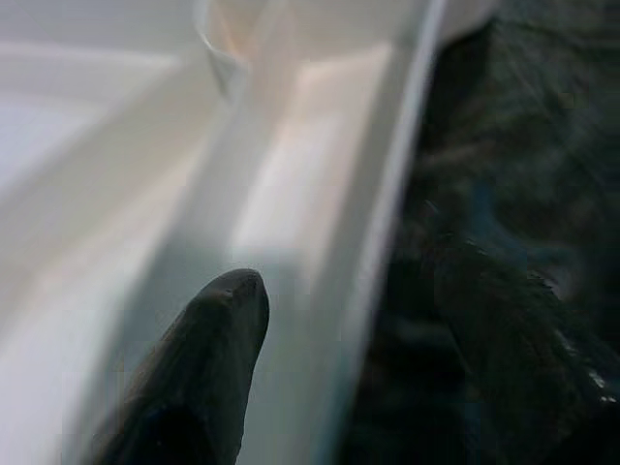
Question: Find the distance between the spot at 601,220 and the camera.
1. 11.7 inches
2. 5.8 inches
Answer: 2. 5.8 inches

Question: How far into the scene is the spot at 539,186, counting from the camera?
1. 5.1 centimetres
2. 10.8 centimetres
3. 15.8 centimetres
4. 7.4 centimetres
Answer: 3. 15.8 centimetres

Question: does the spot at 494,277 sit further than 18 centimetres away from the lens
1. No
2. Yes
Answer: 1. No

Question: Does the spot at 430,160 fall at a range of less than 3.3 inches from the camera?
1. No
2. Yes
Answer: 1. No

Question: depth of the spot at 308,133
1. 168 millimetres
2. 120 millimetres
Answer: 1. 168 millimetres

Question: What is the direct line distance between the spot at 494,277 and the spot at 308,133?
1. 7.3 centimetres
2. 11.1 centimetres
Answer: 2. 11.1 centimetres

